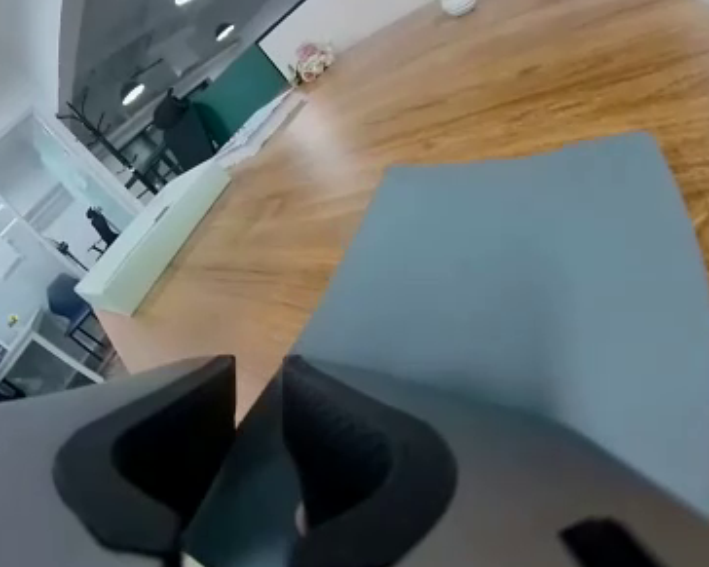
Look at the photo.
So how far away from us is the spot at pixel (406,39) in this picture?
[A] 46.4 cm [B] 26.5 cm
[A] 46.4 cm
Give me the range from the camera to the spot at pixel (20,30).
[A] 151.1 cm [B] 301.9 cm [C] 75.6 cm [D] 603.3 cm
[C] 75.6 cm
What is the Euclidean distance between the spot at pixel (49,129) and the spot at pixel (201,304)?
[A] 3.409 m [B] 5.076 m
[A] 3.409 m
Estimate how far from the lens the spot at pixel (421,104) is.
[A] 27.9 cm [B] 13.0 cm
[A] 27.9 cm
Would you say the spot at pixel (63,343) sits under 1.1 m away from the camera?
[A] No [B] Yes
[A] No
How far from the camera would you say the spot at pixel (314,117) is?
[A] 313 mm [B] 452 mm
[B] 452 mm
